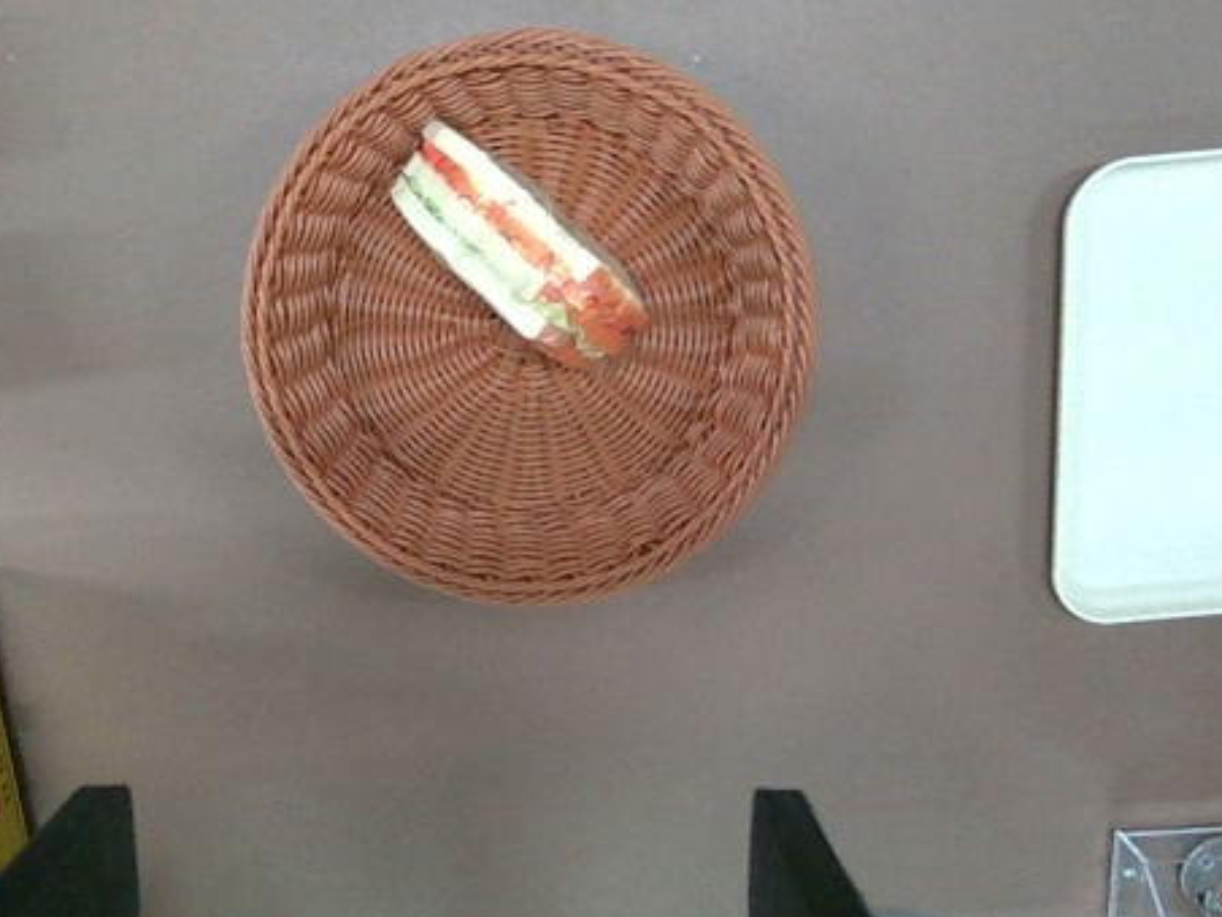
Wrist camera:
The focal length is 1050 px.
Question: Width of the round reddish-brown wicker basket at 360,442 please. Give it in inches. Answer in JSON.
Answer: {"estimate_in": 11.5}

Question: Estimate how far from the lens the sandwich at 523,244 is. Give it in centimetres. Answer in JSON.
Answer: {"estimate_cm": 46.7}

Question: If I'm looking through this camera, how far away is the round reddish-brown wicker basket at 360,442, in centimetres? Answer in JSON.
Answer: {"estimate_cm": 59.1}

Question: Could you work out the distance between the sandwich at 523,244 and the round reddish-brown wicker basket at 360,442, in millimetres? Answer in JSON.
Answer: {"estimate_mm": 176}

